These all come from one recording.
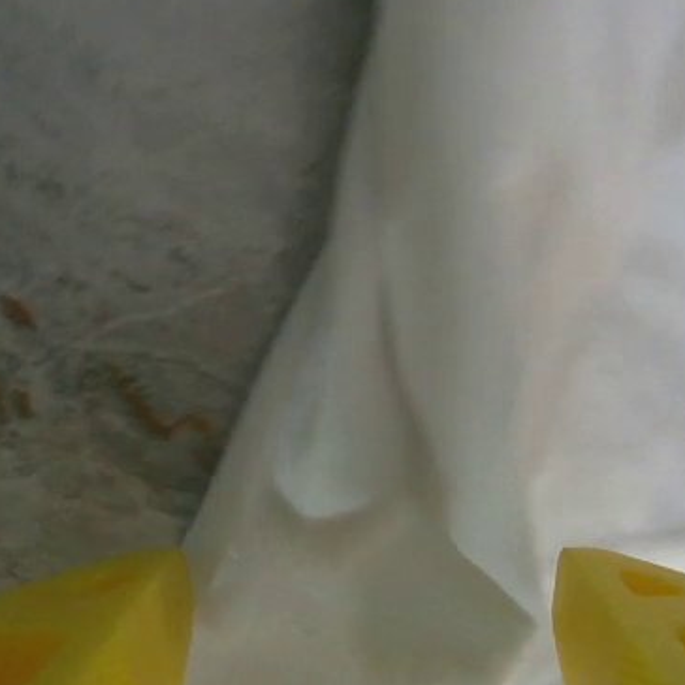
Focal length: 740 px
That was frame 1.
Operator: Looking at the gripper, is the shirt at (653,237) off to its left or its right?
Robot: right
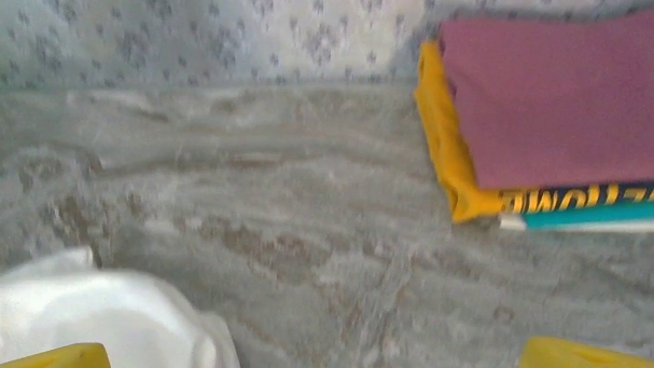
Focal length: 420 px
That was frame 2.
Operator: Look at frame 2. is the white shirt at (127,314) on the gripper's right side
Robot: no
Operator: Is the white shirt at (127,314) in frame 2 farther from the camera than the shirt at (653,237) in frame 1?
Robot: yes
